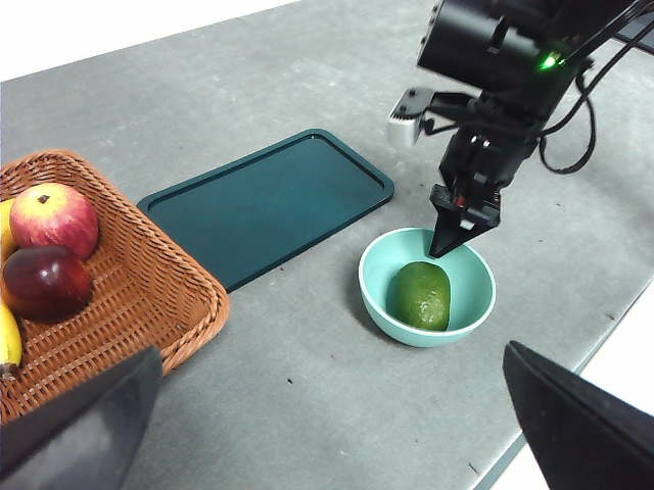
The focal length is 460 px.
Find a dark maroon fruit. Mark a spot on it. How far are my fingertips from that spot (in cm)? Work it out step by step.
Where the fingertips would meet: at (338, 356), depth: about 12.3 cm
Dark maroon fruit: at (44, 283), depth: about 37.4 cm
Forward = object depth - fingertip depth = 37.4 - 12.3 = 25.1 cm
Right of the fingertips: about -23.4 cm
Down from the fingertips: about 0.1 cm
Distance = sqrt(forward^2 + right^2 + down^2) = sqrt(25.1^2 + (-23.4)^2 + 0.1^2) = 34.3 cm
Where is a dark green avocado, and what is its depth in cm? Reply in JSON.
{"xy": [421, 294], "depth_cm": 40.9}
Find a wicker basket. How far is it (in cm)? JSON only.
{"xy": [154, 296], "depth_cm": 42.8}
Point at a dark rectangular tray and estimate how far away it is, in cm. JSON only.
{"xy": [268, 200], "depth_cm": 53.9}
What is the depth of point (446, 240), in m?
0.44
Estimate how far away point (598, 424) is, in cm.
8.4
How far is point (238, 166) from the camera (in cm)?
57.5
